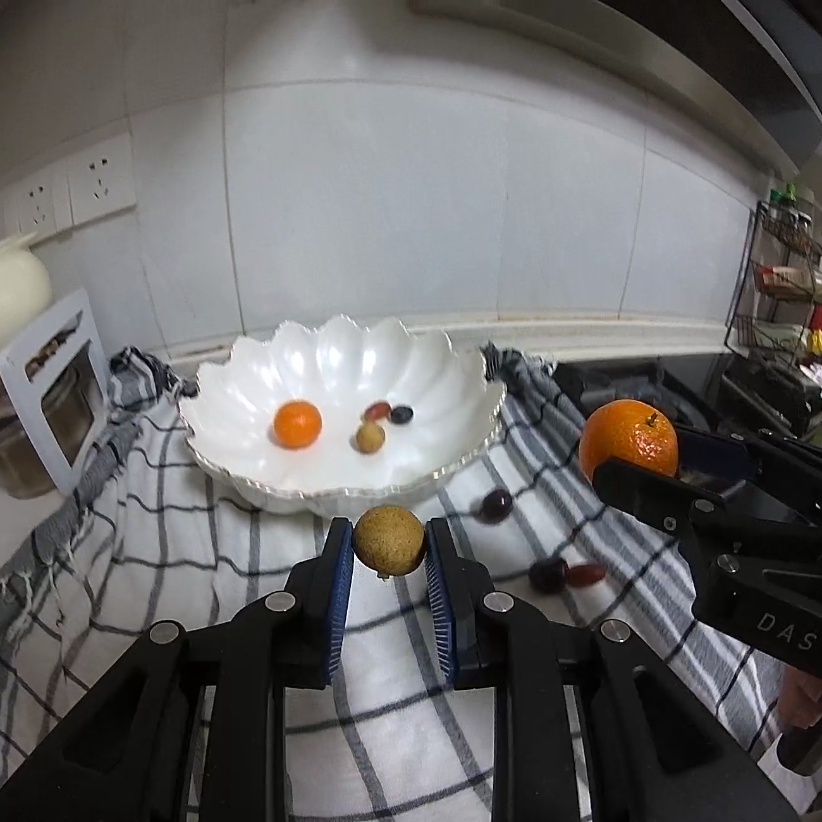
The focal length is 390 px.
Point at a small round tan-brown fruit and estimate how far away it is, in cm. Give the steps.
Location: (387, 532)
Endpoints: (387, 505), (389, 575)
Size in pixels = √((389 - 387)² + (575 - 505)²) = 70 px
True size ≈ 2.1 cm
Distance = focal length · true size / size in pixels = 390 · 2.1 / 70 = 11.7 cm
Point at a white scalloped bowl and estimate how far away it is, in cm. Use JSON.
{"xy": [341, 367], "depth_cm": 43.9}
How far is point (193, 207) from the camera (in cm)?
33.4
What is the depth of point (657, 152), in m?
0.39
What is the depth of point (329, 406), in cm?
40.3
